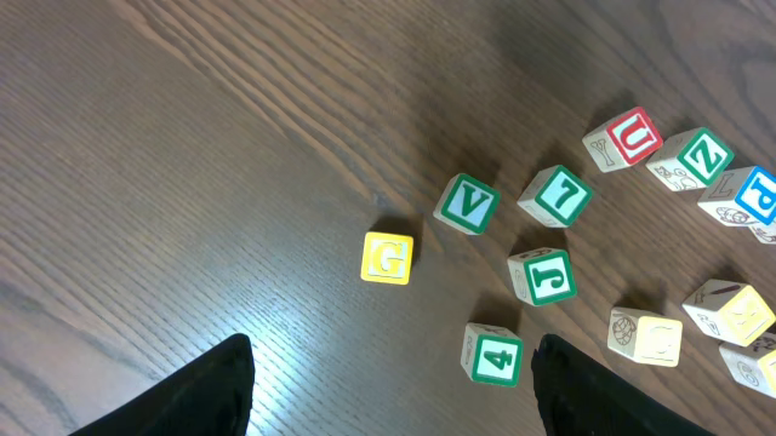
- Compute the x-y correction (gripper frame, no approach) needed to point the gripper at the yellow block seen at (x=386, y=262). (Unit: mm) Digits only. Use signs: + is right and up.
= -2, -60
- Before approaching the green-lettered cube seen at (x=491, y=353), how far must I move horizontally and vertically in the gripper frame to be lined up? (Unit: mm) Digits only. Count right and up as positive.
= 64, -113
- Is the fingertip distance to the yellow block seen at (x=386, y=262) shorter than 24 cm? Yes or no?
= yes
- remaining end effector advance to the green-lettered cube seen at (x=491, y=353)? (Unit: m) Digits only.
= 0.114
